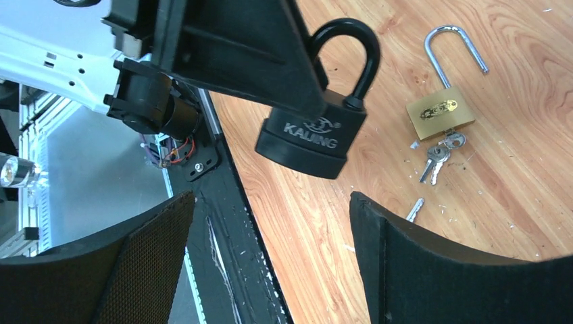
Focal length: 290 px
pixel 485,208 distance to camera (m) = 0.288
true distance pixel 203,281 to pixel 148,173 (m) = 0.224
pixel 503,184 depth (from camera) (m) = 0.286
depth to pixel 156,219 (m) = 0.103
